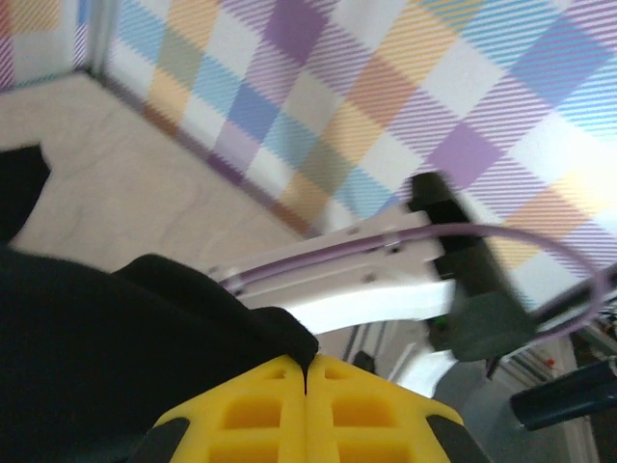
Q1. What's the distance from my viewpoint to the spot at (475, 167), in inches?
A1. 24.8

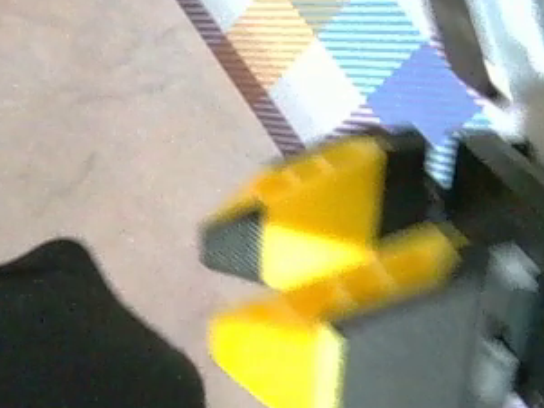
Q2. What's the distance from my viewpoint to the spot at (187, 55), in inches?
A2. 29.6

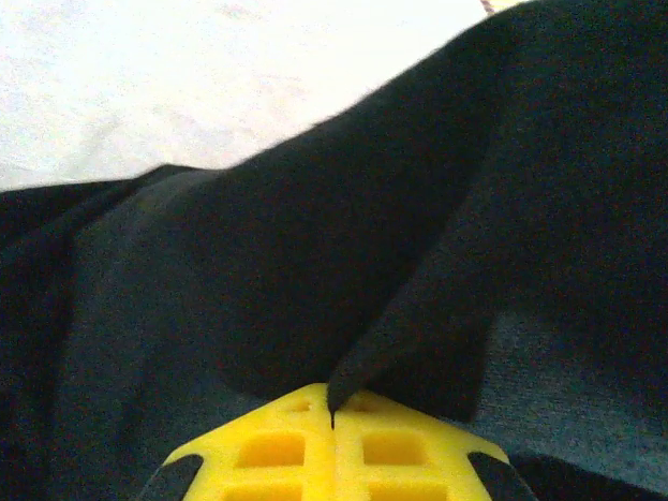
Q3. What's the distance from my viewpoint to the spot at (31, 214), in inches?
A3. 6.8

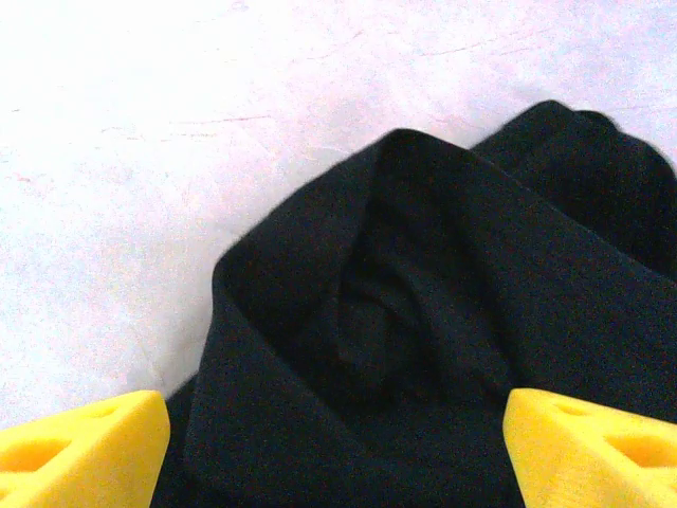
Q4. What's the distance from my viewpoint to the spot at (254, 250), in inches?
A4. 5.5

